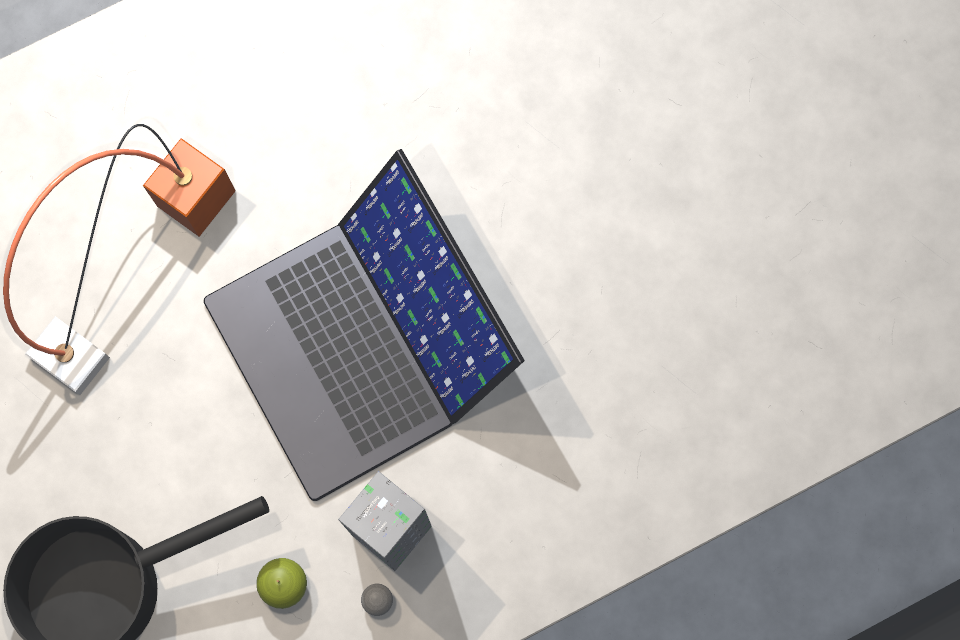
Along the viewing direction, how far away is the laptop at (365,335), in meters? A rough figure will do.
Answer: 2.2
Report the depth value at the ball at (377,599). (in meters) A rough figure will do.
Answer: 2.1
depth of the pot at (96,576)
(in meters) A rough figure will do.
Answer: 2.2
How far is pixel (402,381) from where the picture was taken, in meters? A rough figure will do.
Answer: 2.2
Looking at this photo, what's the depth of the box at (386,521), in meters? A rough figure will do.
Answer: 2.0
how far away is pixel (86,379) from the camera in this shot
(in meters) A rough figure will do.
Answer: 2.2
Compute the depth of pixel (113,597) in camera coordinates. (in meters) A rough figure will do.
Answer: 2.2
